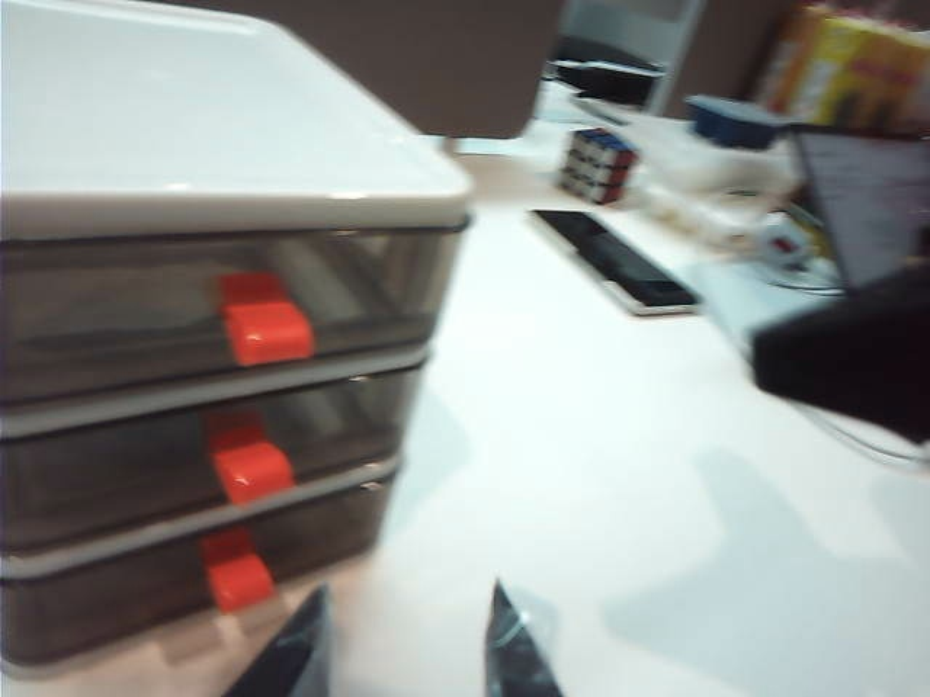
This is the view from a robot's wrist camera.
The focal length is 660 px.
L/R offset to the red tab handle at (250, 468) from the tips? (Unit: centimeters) left 5.5
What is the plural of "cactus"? The plural of "cactus" is "cacti" or "cactuses".
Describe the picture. A gripper's tips reach over a white table with a small three-drawer unit on the left, and a phone-like device, a puzzle cube and assorted clutter further back.
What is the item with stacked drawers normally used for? It is used for storing and organizing small items.
